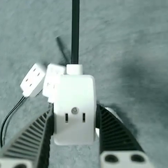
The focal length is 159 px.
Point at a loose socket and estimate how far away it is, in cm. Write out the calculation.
Position in the image: (32, 79)
Endpoints: (24, 96), (44, 66)
Apparent size = sqrt((44 - 24)^2 + (96 - 66)^2) = 36 px
Actual size ≈ 6.2 cm
Distance = focal length * actual size / apparent size = 159 * 6.2 / 36 = 27.4 cm
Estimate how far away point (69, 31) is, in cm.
27.2
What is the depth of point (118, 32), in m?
0.22
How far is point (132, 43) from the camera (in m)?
0.20
